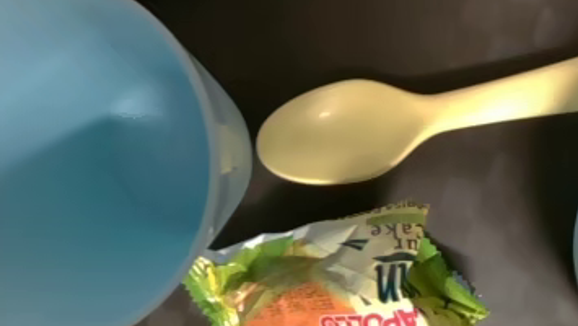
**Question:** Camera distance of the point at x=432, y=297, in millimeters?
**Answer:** roughly 153 millimeters

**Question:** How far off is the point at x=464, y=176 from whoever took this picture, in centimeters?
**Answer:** roughly 17.6 centimeters

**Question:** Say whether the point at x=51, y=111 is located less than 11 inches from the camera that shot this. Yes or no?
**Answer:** yes

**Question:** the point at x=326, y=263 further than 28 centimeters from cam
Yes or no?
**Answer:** no

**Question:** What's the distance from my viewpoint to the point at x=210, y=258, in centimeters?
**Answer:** roughly 17.1 centimeters

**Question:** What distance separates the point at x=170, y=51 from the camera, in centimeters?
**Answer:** roughly 10.3 centimeters

